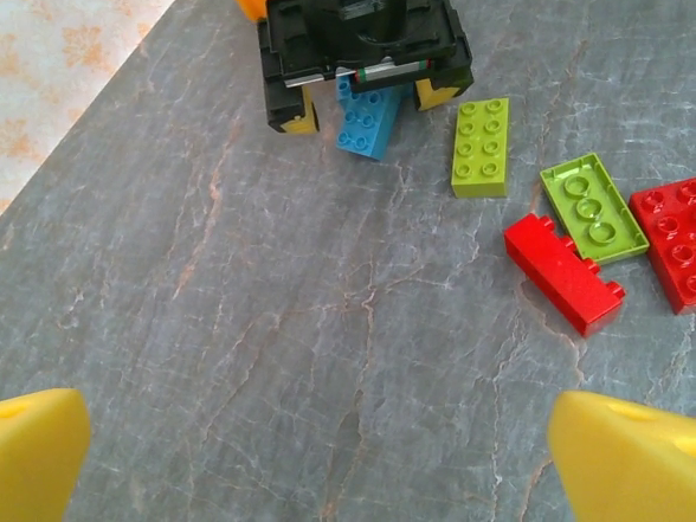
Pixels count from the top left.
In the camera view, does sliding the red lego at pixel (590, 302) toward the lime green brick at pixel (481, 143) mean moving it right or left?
left

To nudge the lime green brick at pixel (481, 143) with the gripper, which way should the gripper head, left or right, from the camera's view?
right

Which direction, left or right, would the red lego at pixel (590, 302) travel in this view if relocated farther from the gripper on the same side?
right

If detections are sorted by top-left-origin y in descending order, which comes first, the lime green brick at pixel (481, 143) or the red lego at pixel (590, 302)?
the red lego

